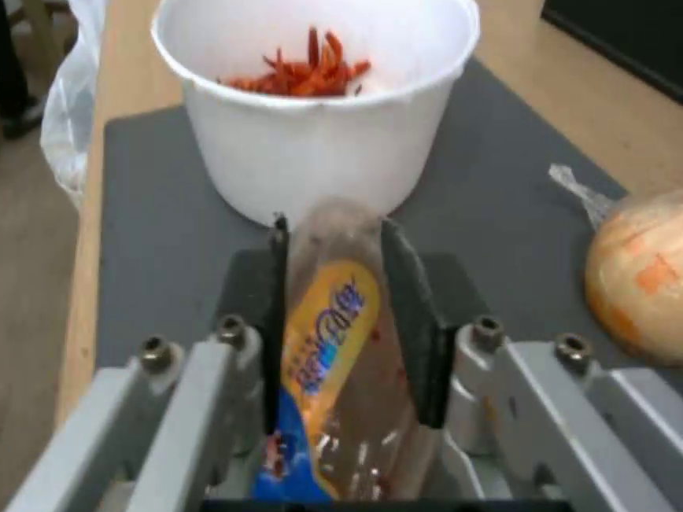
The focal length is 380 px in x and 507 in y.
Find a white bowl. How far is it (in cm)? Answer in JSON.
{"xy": [322, 140], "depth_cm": 23.4}
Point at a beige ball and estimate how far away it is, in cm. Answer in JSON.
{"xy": [635, 281], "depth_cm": 21.2}
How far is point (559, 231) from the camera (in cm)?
27.1
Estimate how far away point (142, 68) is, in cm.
43.9
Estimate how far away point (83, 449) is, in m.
0.062
